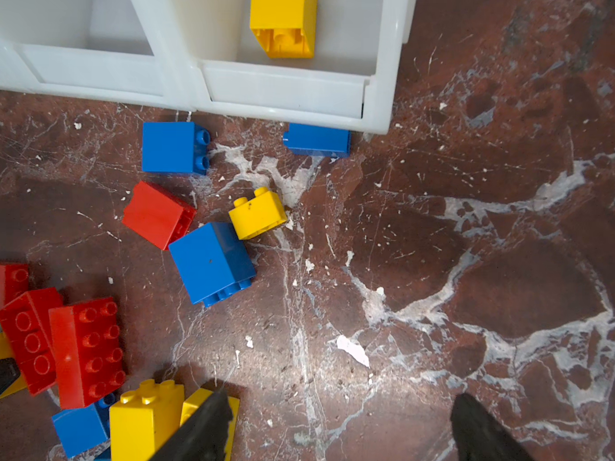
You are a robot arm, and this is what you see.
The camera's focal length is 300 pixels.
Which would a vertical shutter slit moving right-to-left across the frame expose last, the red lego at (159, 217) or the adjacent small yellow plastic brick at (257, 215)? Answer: The red lego
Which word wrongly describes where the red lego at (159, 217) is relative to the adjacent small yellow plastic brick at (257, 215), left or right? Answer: Right
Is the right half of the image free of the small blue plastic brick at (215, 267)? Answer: Yes
